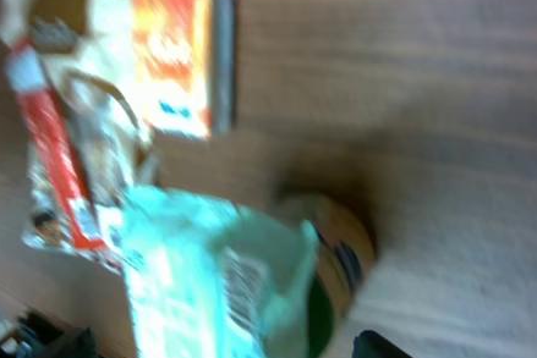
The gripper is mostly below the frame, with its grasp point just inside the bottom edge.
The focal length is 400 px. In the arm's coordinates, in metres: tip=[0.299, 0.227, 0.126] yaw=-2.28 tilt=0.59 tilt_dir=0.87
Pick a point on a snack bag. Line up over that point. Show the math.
Snack bag: at (219, 266)
Going straight down, the gripper lands at: (291, 278)
Offset right in the picture ≈ -0.020 m
Offset up in the picture ≈ 0.002 m
Picture right, in the arm's axes = (cos(yaw), sin(yaw)) = (cos(-2.28), sin(-2.28)) = (-0.651, -0.759)
Picture up, in the arm's axes = (-sin(yaw), cos(yaw)) = (0.759, -0.651)
Move = offset right * picture right + offset up * picture up = -0.020 * (-0.651, -0.759) + 0.002 * (0.759, -0.651) = (0.015, 0.014) m
New position = tip + move = (0.299, 0.227) + (0.015, 0.014) = (0.314, 0.241) m
Length of the move = sqrt(0.015^2 + 0.014^2) = 0.021 m
Already lined up (within 0.02 m)? 0.021 >= 0.02, so no
